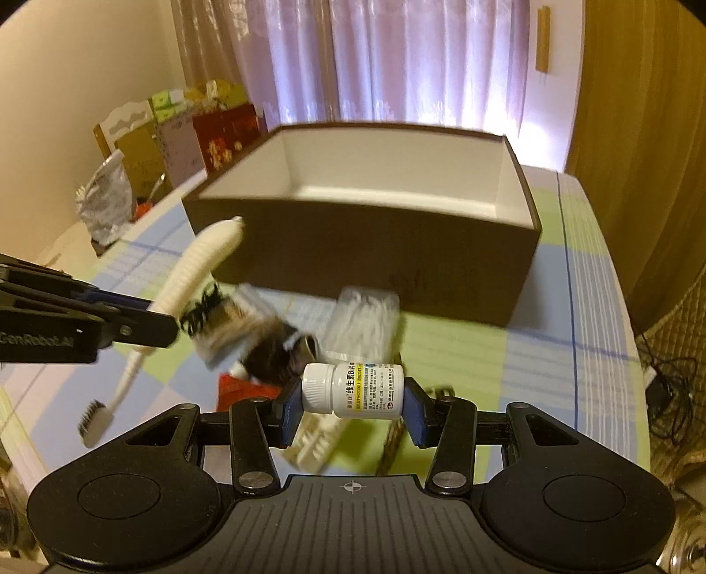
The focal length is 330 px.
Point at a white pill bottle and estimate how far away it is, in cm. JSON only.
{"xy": [347, 389], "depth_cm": 12.8}
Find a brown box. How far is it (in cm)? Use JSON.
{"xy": [425, 214], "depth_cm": 24.1}
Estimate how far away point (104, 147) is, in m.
1.028
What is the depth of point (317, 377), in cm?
13.2
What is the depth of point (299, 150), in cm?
47.4
